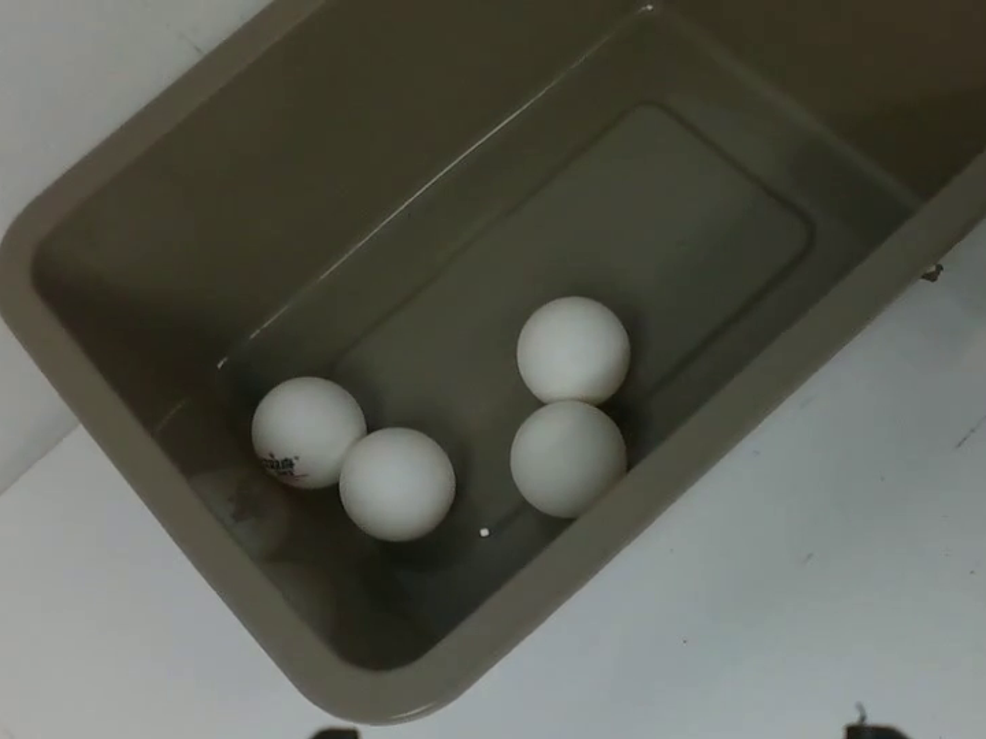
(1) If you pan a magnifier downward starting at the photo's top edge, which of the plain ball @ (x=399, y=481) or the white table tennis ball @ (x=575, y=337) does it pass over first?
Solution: the white table tennis ball
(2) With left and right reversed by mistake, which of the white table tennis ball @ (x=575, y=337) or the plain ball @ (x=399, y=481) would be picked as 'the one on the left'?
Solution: the white table tennis ball
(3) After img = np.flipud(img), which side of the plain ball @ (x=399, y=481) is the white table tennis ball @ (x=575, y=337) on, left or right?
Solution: right
